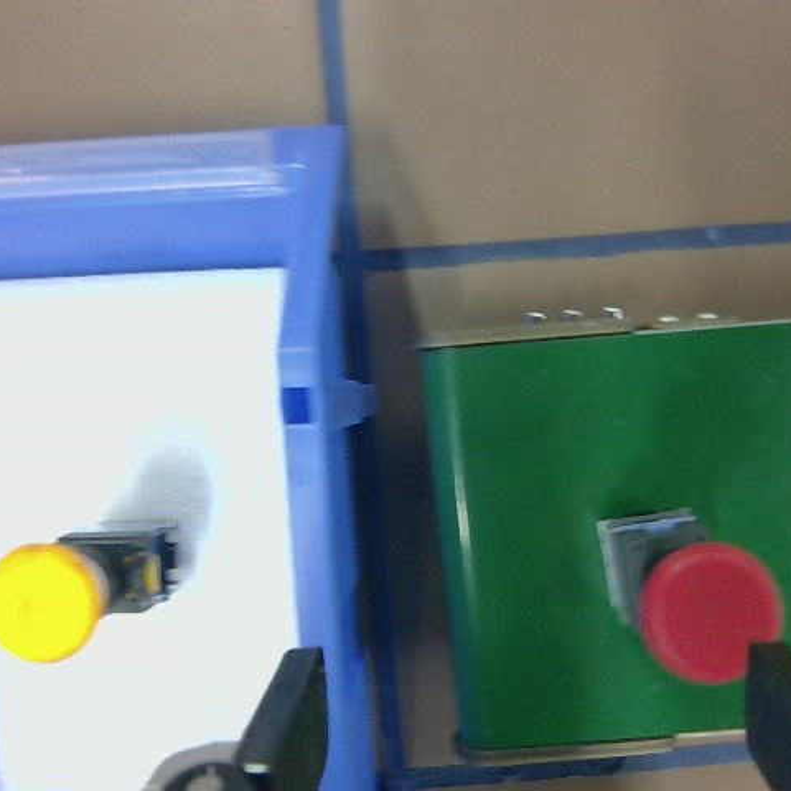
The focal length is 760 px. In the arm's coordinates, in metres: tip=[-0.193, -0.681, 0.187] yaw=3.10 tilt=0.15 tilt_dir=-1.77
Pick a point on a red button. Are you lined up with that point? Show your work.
Red button: at (711, 600)
Where the gripper would land: (502, 567)
Gap right in the image ~ 0.059 m
Gap up in the image ~ -0.002 m
Image right, in the arm's axes = (cos(yaw), sin(yaw)) = (cos(3.10), sin(3.10)) = (-0.999, 0.042)
Image up, in the arm's axes = (-sin(yaw), cos(yaw)) = (-0.042, -0.999)
Move = gap right * image right + gap up * image up = 0.059 * (-0.999, 0.042) + (-0.002) * (-0.042, -0.999) = (-0.059, 0.004) m
New position = tip + move = (-0.193, -0.681) + (-0.059, 0.004) = (-0.252, -0.677) m
Length of the move = sqrt((-0.059)**2 + 0.004**2) = 0.059 m
Lined up (within 0.02 m)? 0.059 >= 0.02, so no
